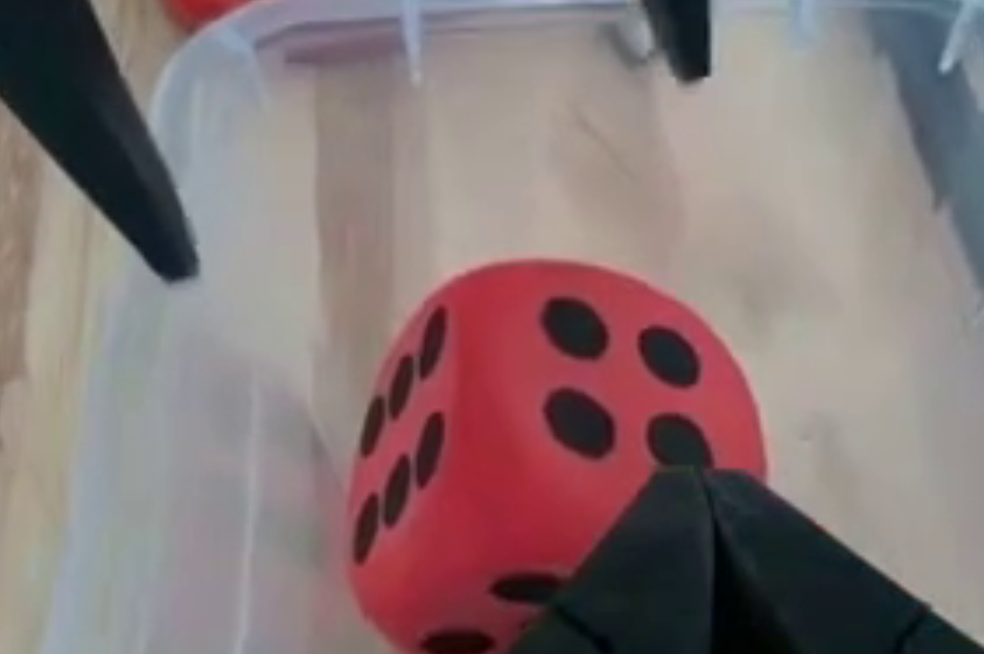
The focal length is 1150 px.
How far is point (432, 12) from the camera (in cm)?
24.5
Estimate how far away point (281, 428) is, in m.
0.355
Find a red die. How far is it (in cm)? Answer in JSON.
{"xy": [565, 382], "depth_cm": 25.0}
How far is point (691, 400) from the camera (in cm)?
26.4
